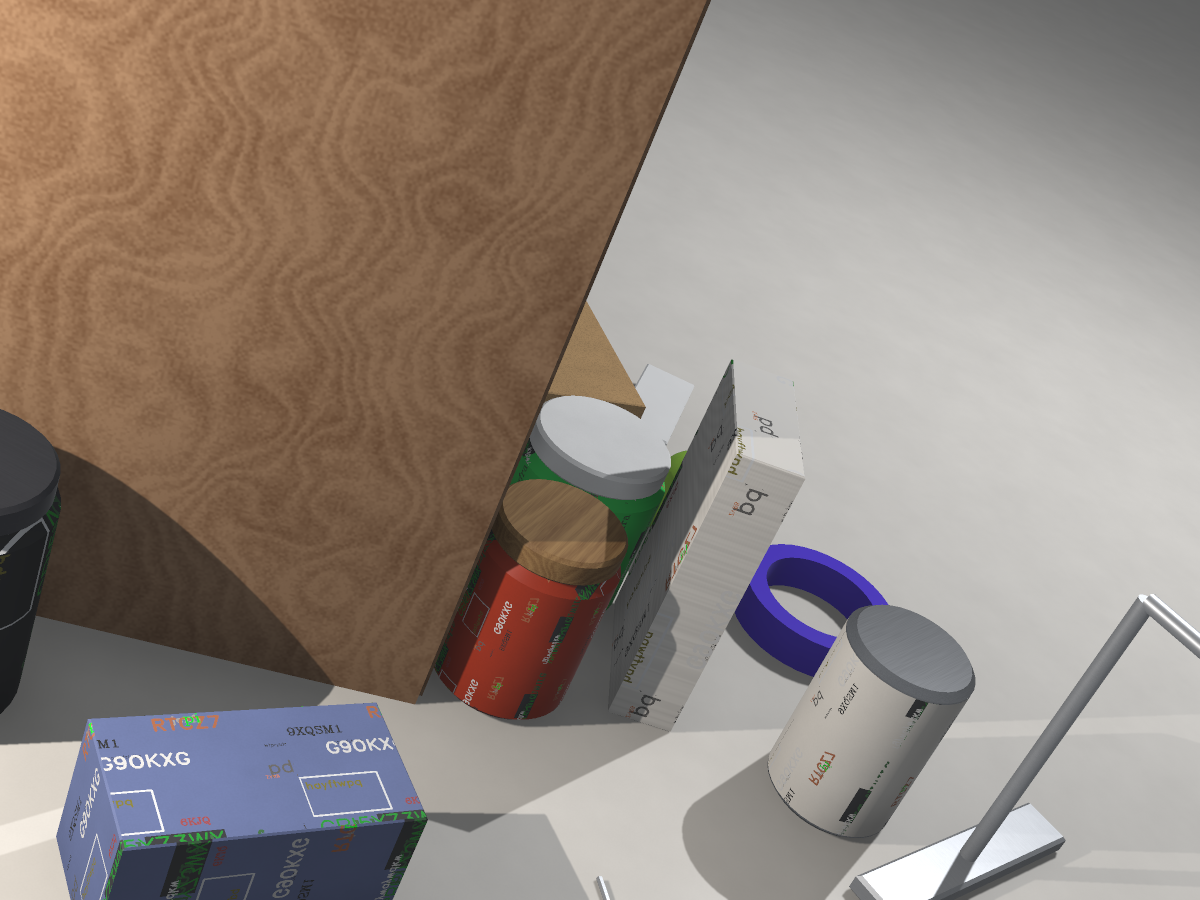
**Estimate the camera's range to the can near (870,720).**
approximately 80.6 cm

**Which of the two, pixel (522,87) or the box near (705,544), is further from the camera?**
the box near (705,544)

**If I'm looking through this camera, how far away is the jar near (533,600)?**
approximately 78.0 cm

**So how far away from us is pixel (721,540) in this picture?**
approximately 80.2 cm

**Pixel (617,474) and pixel (347,858): which is further from the camera?**
pixel (617,474)

**Who's farther from the camera here, pixel (597,446) or pixel (43,799)?**
pixel (597,446)

**what is distance between the jar near (533,600) and pixel (721,540)**
approximately 10.2 cm

